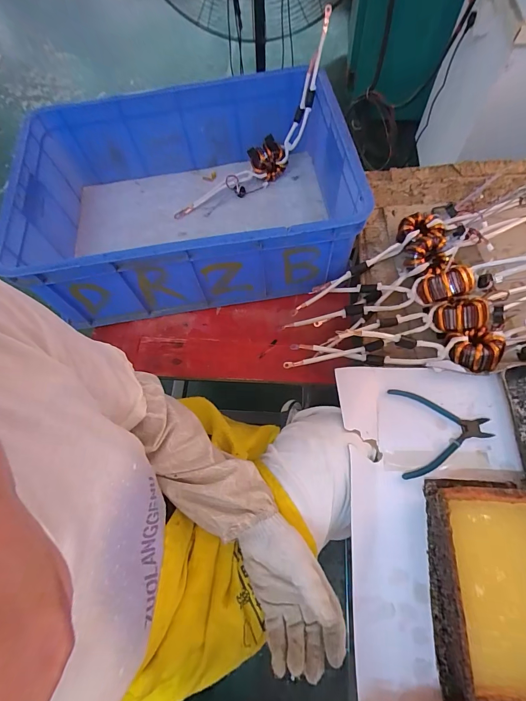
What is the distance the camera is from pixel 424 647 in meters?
0.428

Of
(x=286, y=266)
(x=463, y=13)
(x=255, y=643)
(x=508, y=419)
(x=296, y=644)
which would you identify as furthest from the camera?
(x=463, y=13)

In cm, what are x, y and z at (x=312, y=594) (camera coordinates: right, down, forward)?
(5.1, 25.1, 37.4)

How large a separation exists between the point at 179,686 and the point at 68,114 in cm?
95.1

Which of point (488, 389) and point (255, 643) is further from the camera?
point (488, 389)

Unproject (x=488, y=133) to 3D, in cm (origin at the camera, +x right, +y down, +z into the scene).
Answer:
(79.8, -77.0, 121.4)

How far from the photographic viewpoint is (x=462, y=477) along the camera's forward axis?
0.492 m

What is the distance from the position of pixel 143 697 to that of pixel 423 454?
1.434ft

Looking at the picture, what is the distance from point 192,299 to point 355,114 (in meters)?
1.602

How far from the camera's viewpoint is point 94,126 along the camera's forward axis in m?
0.728

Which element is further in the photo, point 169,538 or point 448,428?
point 448,428

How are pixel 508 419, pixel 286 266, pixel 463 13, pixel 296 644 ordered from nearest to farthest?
1. pixel 296 644
2. pixel 508 419
3. pixel 286 266
4. pixel 463 13

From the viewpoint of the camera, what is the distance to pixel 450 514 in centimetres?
42.1

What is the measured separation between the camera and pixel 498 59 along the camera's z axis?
3.314ft

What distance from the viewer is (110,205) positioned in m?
0.836

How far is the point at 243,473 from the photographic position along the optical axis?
1.431 ft

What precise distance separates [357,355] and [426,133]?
133.7cm

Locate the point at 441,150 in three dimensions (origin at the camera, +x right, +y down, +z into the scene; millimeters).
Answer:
(697, -781, 1339)

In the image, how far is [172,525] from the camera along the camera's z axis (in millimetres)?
413

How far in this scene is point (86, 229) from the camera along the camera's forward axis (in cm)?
82.4

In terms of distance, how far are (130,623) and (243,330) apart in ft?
1.606

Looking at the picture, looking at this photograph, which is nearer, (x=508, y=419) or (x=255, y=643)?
(x=255, y=643)

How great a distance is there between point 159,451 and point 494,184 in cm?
81.3
